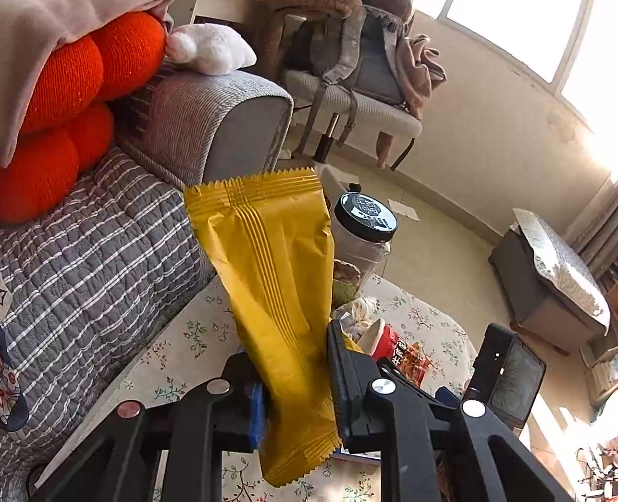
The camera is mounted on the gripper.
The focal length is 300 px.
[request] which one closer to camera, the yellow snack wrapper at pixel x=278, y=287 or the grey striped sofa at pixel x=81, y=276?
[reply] That's the yellow snack wrapper.
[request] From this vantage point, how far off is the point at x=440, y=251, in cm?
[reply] That's 132.4 centimeters.
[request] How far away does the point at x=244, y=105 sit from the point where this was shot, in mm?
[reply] That's 338 millimeters.
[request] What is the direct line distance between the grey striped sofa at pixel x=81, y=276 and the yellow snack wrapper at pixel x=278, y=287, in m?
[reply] Just about 0.243 meters.
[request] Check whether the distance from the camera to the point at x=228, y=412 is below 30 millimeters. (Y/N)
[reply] N
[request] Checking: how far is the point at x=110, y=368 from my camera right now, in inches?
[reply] Depth: 11.2 inches.
